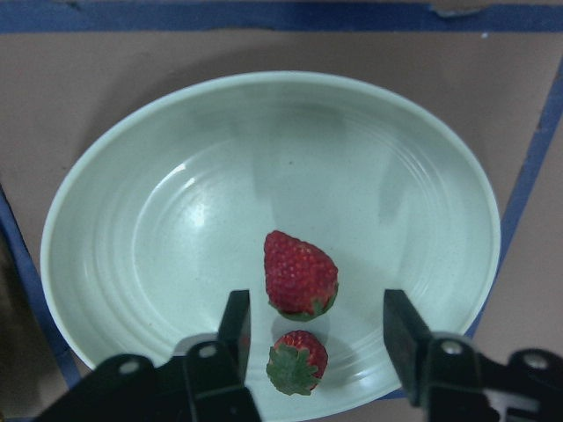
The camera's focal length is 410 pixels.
Query: What is the true 3D distance from the spot at (349, 227) to the spot at (247, 223) (millimeters)?
Result: 47mm
Query: How far into the scene is the spot at (247, 223), counting from the camera (millimeters)?
Result: 185mm
Query: Depth of the spot at (312, 305) from the viewer (millimeters)?
Result: 171mm
Query: Tell me if the spot at (349, 227) is nearer to the camera than 260mm. (Y/N)
Result: Y
Query: Depth estimate for the spot at (520, 141), please. (Unit: millimeters)
Result: 182mm
Query: From this vantage point, how far off is the spot at (470, 20) (millimeters)?
Result: 151mm
